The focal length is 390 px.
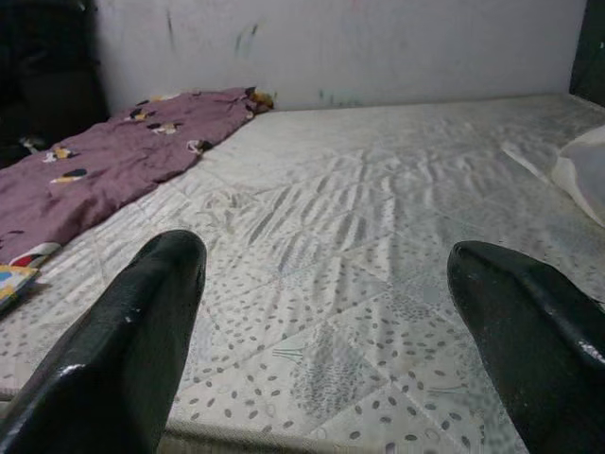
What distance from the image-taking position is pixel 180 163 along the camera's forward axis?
96.8 centimetres

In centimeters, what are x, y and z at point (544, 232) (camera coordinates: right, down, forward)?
(33.4, 0.8, 52.9)

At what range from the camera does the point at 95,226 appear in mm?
699

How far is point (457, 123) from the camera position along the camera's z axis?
3.548ft

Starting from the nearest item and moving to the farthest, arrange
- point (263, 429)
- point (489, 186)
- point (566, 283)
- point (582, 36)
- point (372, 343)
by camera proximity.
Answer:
point (566, 283) < point (263, 429) < point (372, 343) < point (489, 186) < point (582, 36)

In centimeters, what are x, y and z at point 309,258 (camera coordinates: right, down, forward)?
(0.7, 4.4, 52.5)

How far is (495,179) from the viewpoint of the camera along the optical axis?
71.4 centimetres

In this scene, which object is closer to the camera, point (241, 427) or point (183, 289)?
point (183, 289)

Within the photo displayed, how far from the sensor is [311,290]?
45.9cm

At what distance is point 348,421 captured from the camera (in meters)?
0.304

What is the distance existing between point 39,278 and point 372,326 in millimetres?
483

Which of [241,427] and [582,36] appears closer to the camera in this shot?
[241,427]

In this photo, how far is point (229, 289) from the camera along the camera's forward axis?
18.83 inches

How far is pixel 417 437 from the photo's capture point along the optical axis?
286mm

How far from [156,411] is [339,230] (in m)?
0.526

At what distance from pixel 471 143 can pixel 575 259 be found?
512 mm

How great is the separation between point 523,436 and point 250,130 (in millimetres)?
1260

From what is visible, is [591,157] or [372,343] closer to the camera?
[372,343]

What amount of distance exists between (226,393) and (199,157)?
31.41 inches

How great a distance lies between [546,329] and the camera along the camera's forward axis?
65mm

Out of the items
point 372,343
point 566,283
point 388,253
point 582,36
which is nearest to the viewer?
point 566,283

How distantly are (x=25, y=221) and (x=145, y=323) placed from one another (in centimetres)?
78.8

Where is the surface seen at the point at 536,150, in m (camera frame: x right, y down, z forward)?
(0.501, -0.162, 0.822)
